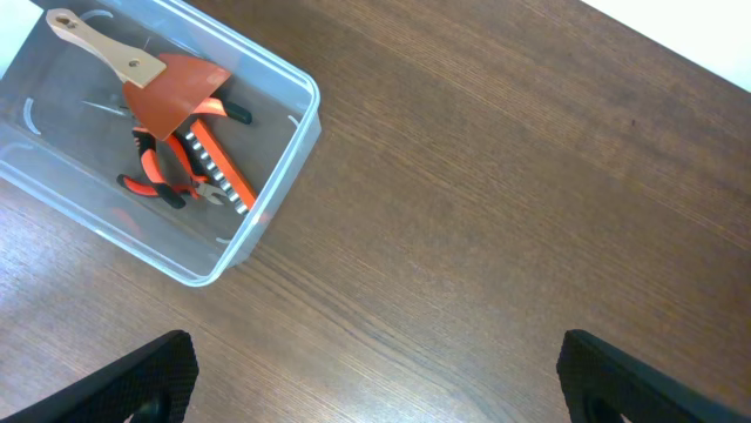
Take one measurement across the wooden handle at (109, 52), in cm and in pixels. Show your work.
True size ≈ 12.1 cm
Opposite edges: (46, 19), (154, 77)
Size in the image = √((154 − 46)² + (77 − 19)²) = 123 px
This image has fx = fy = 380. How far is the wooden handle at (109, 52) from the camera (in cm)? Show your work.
Depth = focal length × true size / size in the image = 380 × 12.1 / 123 = 37.4 cm
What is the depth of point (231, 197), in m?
0.38
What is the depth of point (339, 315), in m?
0.38
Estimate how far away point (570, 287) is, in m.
0.39
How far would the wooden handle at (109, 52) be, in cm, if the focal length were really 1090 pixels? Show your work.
Depth = focal length × true size / size in the image = 1090 × 12.1 / 123 = 107.2 cm
